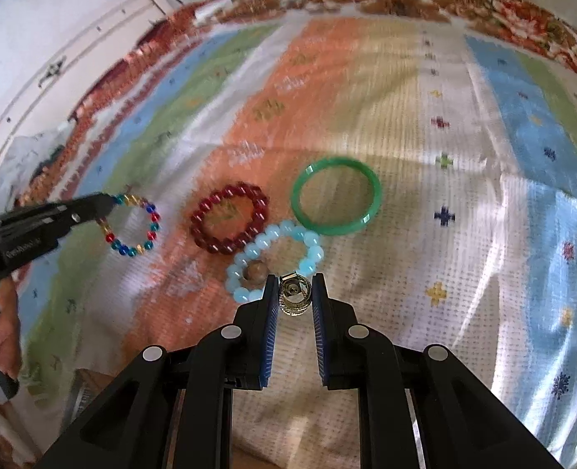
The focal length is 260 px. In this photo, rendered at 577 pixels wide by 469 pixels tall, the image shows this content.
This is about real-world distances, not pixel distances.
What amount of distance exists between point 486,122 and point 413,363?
0.856ft

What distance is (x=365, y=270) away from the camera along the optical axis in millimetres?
168

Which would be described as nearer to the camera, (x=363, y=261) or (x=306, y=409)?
(x=306, y=409)

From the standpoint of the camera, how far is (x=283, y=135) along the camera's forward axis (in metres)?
0.25

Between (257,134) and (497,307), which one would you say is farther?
(257,134)

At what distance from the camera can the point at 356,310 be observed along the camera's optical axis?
0.518 ft

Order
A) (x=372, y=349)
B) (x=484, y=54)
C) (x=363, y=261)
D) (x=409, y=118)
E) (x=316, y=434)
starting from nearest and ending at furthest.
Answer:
(x=372, y=349)
(x=316, y=434)
(x=363, y=261)
(x=409, y=118)
(x=484, y=54)

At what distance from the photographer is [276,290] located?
0.11 m

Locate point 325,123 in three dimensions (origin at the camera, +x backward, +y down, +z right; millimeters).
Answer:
(-239, -111, 36)

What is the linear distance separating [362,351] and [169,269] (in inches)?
7.29

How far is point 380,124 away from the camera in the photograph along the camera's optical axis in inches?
8.65

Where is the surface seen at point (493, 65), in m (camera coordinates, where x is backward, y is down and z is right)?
(-0.235, -0.260, 0.317)

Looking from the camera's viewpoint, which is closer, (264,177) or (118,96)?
(264,177)

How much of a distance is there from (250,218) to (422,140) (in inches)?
6.64

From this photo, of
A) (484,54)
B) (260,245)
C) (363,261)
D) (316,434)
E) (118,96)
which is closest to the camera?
(316,434)

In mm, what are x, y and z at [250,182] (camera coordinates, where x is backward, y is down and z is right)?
(-229, -47, -35)

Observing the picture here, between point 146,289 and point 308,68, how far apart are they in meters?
0.33

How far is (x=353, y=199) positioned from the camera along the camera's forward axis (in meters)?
0.19

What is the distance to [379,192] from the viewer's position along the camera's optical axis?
18.5 centimetres

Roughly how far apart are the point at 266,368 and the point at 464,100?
1.036ft

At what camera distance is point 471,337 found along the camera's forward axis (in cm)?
12.5

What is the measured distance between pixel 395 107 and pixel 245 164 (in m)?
0.17

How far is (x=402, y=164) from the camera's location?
19.4cm
